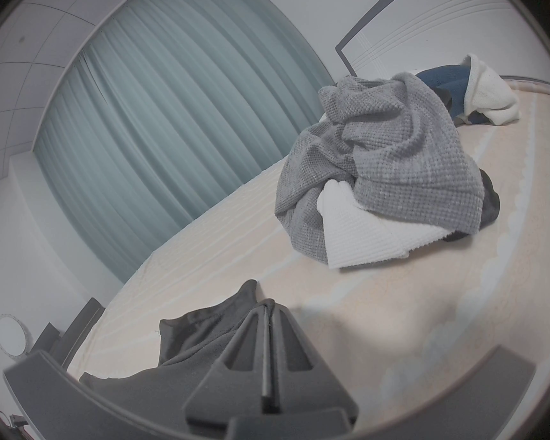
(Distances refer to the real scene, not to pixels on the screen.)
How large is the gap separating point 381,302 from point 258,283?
13.2 cm

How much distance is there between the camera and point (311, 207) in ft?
0.576

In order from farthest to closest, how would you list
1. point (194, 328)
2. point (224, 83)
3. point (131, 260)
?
point (131, 260) > point (224, 83) > point (194, 328)

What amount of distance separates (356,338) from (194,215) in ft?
5.129

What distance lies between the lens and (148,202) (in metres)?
1.325

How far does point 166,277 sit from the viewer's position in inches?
15.97

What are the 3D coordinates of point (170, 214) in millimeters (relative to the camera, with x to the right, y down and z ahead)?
(-988, -58, 1395)

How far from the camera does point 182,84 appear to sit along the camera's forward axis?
97.6 cm

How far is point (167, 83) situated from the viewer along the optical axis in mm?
944

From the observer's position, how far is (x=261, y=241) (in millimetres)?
267

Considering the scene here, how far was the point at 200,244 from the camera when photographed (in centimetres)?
47.0

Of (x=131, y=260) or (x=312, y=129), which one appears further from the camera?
(x=131, y=260)

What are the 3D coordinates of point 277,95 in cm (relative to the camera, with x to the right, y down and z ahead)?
(3.0, -98.0, 112.3)

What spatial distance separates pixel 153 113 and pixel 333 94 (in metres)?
1.587

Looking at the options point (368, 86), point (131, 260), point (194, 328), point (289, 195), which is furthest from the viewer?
point (131, 260)

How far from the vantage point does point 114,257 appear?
1520 mm

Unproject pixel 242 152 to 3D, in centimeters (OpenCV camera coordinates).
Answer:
(-25.9, -54.4, 125.6)

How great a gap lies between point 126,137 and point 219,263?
1.681m

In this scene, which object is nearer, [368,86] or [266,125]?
[368,86]

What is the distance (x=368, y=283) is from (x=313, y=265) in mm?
59

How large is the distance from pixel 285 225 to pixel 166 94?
61.63 inches

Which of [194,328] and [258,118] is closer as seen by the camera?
[194,328]

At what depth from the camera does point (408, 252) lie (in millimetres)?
93
